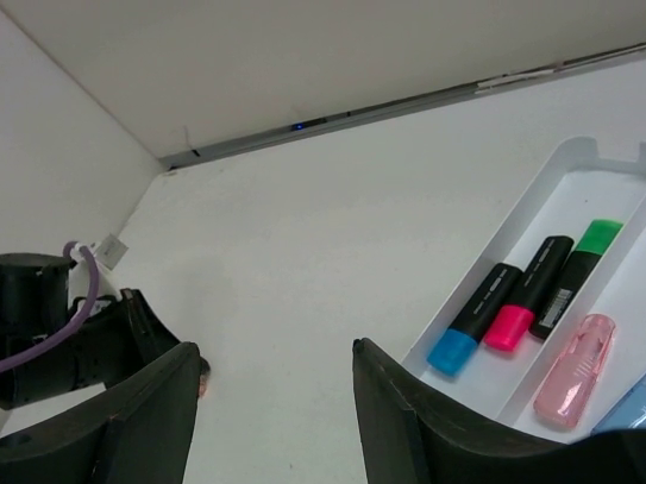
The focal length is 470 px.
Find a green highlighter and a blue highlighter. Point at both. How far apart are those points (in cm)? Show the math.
Green highlighter: pixel (601, 232), depth ≈ 35.0 cm
Blue highlighter: pixel (455, 347), depth ≈ 36.3 cm
Offset in the image plane ≈ 13.9 cm
Depth offset = 36.3 − 35.0 = 1.3 cm
Distance = √(offset in the image plane² + depth offset²) = √(13.9² + 1.3²) = 14.0 cm
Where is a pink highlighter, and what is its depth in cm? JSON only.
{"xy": [571, 377], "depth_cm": 30.9}
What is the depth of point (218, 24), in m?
0.615
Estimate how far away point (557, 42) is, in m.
0.498
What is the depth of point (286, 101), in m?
0.697
